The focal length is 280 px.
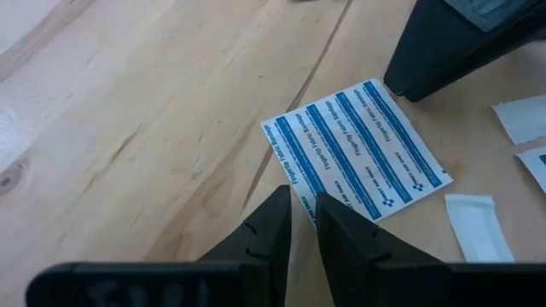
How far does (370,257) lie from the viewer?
0.060 metres

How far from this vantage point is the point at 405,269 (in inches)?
1.83

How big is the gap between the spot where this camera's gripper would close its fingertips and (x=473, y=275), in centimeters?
7.6

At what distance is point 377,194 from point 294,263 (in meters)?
0.042

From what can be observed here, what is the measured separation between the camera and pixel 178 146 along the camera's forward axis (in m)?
0.121

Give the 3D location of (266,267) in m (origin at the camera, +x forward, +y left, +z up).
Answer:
(0.058, 0.002, -0.023)

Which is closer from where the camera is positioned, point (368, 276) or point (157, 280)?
point (157, 280)

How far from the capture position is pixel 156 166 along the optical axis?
0.386 ft

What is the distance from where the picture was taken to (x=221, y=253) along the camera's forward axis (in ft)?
0.201

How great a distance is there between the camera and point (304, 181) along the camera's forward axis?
11.2 centimetres

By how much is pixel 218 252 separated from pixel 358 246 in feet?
0.107

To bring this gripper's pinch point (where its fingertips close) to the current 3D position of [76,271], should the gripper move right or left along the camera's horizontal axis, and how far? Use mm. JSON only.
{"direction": "left", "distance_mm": 36}

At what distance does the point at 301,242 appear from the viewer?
0.103 m

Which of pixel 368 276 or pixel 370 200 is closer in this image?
pixel 368 276

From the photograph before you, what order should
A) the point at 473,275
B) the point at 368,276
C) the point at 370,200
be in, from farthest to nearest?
the point at 370,200, the point at 368,276, the point at 473,275

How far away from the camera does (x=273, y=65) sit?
13.5cm

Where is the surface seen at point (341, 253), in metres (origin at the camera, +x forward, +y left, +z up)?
(0.076, -0.018, -0.027)

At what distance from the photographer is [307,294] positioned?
9.9 cm

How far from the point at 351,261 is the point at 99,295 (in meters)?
0.054

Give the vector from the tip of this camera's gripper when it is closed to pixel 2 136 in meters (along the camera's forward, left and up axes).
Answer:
(0.009, 0.129, 0.028)

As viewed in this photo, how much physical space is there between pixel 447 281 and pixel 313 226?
69 mm

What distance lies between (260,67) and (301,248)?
0.281 ft

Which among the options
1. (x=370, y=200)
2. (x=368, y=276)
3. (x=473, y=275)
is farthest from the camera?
(x=370, y=200)

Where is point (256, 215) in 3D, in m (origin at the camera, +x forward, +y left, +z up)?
(0.084, 0.006, -0.018)

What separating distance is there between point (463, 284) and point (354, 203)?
7.3 centimetres
